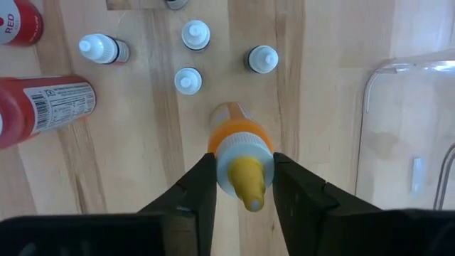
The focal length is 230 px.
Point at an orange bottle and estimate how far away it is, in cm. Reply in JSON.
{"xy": [240, 146], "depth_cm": 9.6}
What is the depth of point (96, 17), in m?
0.165
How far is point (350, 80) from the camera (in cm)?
19.0
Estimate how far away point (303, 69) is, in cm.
18.5
